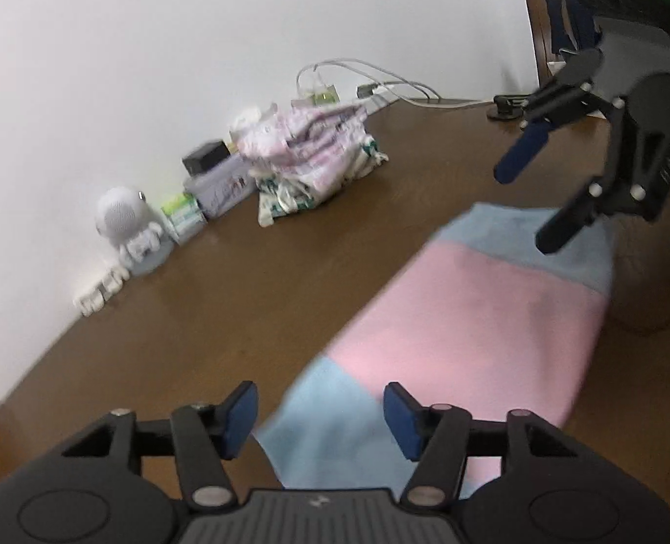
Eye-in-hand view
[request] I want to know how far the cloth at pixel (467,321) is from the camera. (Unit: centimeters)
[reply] 23.2
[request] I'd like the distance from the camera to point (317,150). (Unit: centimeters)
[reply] 40.1
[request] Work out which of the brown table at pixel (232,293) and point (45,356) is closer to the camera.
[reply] brown table at pixel (232,293)
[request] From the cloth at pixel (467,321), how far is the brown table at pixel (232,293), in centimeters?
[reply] 24.0
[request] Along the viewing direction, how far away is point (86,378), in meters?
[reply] 0.357
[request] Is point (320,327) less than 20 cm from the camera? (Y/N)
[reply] N.
